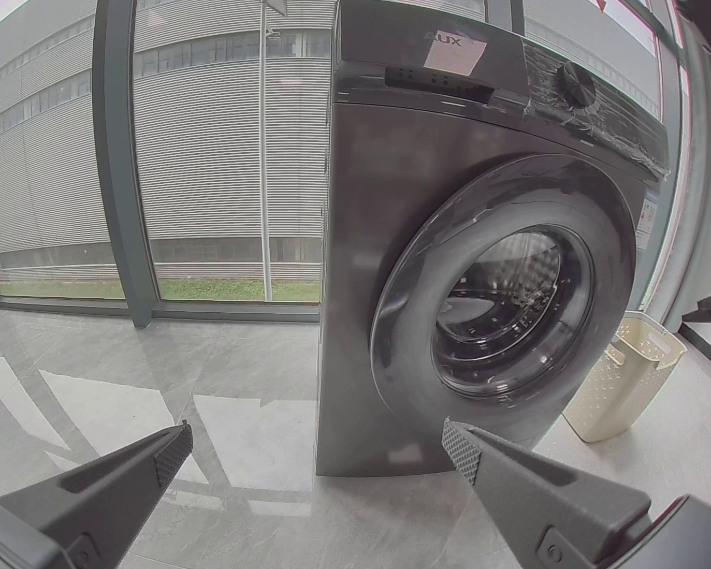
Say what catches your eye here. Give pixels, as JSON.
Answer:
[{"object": "window wall", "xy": [127, 103]}]

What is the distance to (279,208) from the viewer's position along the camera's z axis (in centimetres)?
99.5

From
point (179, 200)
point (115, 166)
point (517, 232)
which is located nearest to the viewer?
point (517, 232)

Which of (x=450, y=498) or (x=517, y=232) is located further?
(x=450, y=498)

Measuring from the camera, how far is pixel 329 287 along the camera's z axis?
0.327 m

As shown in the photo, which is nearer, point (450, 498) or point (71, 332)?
point (450, 498)

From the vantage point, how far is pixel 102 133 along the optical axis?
60.8 centimetres

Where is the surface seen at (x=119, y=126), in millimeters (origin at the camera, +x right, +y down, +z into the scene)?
(-842, -607, 667)

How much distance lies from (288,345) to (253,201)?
1.902 ft

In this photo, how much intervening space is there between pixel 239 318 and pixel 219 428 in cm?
56.3

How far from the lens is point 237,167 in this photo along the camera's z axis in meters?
0.897

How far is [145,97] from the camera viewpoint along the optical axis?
0.703m

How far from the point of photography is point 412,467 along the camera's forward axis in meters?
0.552

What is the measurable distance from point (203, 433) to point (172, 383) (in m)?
0.247

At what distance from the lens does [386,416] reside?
0.445 m

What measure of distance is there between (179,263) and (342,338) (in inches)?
40.02

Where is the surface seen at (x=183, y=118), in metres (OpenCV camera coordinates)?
(-0.616, -0.634, 0.774)

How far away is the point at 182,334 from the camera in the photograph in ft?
3.160
